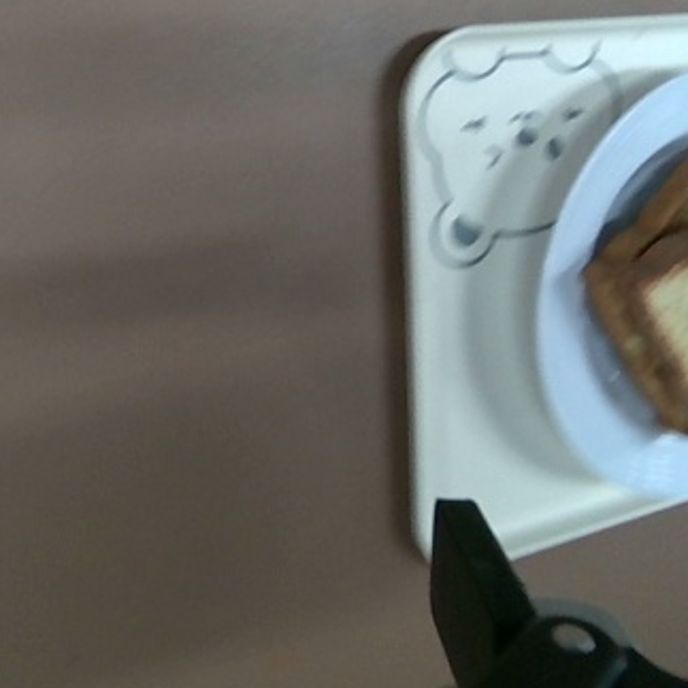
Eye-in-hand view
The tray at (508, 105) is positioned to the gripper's right.
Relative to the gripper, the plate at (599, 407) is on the right.
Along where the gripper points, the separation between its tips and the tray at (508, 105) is 23.4cm.
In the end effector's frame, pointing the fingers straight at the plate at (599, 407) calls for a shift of 18.2cm right and 4.4cm down.
